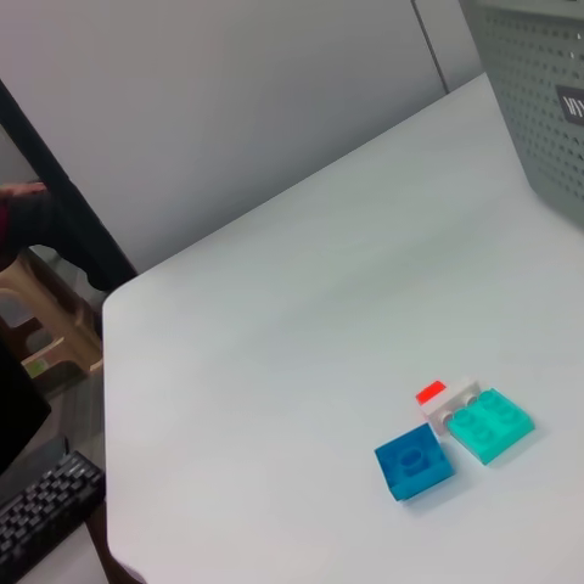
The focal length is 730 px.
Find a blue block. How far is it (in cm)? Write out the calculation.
Position in the image: (415, 467)
Edges: (384, 478), (441, 448)
Size in pixels = sqrt((441 - 384)^2 + (478 - 448)^2) = 64 px
True size: about 3.2 cm
Distance from the camera = focal length * true size / size in pixels = 730 * 3.2 / 64 = 36.5 cm
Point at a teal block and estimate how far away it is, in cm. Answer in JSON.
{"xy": [493, 427], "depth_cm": 35.9}
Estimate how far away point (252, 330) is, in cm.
56.8
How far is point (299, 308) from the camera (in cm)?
56.3
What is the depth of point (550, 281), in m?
0.45
